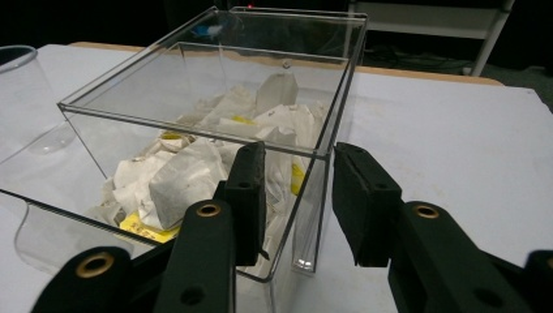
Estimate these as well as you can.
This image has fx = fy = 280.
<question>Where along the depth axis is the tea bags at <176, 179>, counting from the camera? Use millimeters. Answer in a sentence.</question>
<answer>The camera is separated from the tea bags at <176, 179> by 170 mm.</answer>
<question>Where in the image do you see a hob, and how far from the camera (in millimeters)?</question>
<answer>The camera can't see the hob from here.</answer>
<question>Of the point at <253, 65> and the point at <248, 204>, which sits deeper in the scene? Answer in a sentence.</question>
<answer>Ranking the point at <253, 65> and the point at <248, 204> by depth, the farther comes out as the point at <253, 65>.</answer>
